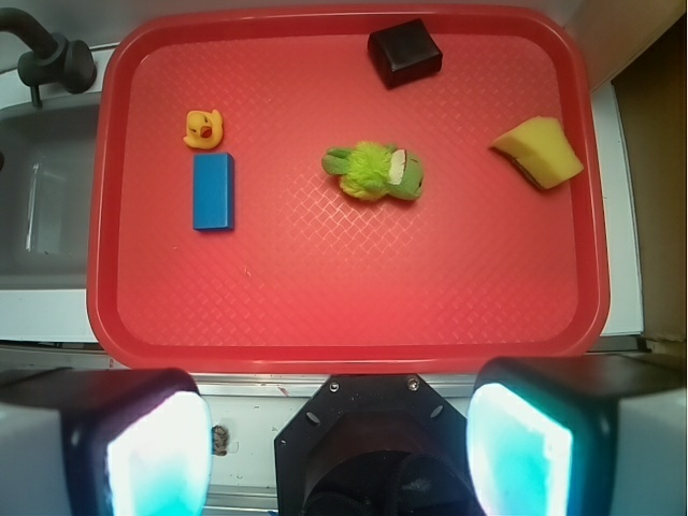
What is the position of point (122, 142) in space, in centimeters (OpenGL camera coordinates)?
(-18.2, 10.7, -30.4)

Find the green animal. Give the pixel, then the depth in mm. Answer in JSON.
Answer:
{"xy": [375, 173], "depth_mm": 256}

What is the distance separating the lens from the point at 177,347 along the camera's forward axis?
0.288 m

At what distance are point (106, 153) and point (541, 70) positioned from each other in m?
0.384

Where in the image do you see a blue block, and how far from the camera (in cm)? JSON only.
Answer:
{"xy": [213, 190], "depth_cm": 28.5}

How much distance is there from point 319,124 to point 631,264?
0.946 ft

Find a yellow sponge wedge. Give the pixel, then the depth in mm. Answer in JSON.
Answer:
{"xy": [538, 151], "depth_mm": 255}

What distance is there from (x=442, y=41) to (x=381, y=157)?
0.454 ft

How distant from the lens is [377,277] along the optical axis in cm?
28.5

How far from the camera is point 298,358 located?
273 mm

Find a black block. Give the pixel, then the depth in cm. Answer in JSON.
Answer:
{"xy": [405, 52], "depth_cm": 27.6}

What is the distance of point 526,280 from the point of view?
0.912 feet

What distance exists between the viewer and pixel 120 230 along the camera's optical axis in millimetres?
300

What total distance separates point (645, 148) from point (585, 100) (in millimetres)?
63

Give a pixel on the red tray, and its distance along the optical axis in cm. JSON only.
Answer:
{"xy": [344, 312], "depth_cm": 28.4}

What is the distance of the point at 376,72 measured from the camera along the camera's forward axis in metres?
0.300

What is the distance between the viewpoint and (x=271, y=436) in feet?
0.917

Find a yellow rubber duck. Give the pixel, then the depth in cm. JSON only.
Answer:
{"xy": [202, 128], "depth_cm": 28.1}

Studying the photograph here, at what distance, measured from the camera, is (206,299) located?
0.291m

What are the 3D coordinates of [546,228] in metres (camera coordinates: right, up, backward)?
(0.179, 0.028, -0.281)
